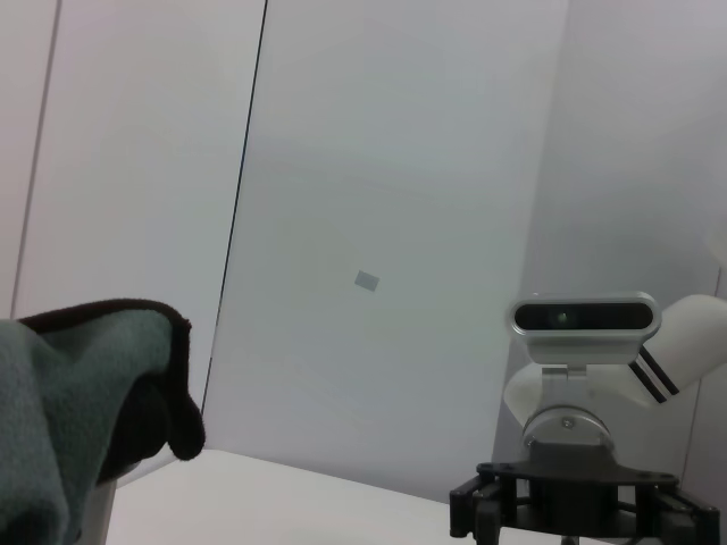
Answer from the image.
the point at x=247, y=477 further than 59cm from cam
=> yes
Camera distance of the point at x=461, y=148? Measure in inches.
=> Relative to the camera, the point at x=461, y=148 sits at a depth of 34.7in.
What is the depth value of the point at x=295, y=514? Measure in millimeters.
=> The estimated depth of the point at x=295, y=514 from the camera is 721mm.
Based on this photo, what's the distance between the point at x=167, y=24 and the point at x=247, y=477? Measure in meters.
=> The point at x=167, y=24 and the point at x=247, y=477 sit about 0.509m from each other.
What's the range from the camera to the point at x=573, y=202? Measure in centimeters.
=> The estimated depth of the point at x=573, y=202 from the camera is 144.6cm.
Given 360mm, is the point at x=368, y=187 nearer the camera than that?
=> no
